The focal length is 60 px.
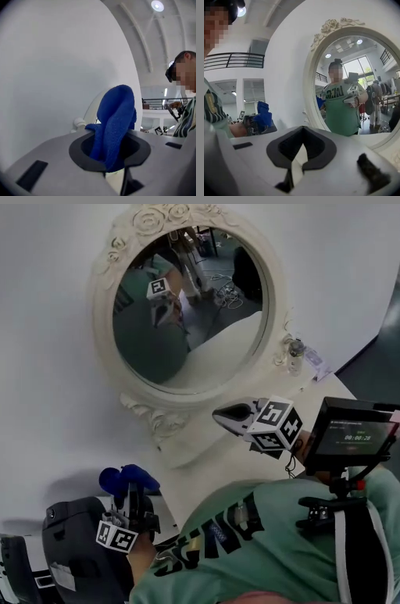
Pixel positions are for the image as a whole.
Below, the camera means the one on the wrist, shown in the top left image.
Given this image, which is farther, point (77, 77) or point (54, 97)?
point (77, 77)

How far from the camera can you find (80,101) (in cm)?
29.3

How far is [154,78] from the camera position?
352.2 cm

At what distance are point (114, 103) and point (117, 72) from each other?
0.502 meters

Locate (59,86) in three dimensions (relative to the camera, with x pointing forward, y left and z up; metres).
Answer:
(0.231, 0.162, 0.045)

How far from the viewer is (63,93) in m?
0.244

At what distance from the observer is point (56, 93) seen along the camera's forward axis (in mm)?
224

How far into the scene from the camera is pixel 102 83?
1.258ft

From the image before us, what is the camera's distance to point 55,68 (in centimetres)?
21.5

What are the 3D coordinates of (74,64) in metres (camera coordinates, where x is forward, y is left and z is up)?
(0.268, 0.117, 0.164)

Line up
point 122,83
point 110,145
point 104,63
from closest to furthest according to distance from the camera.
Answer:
1. point 110,145
2. point 104,63
3. point 122,83

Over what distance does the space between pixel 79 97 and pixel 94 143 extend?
9.30 inches

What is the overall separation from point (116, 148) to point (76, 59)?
0.366 meters

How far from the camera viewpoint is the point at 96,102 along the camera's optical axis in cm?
34.5

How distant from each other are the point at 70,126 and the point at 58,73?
0.240 meters

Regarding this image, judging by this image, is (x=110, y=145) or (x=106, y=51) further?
(x=106, y=51)

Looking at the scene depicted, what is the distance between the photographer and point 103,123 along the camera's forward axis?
0.098m
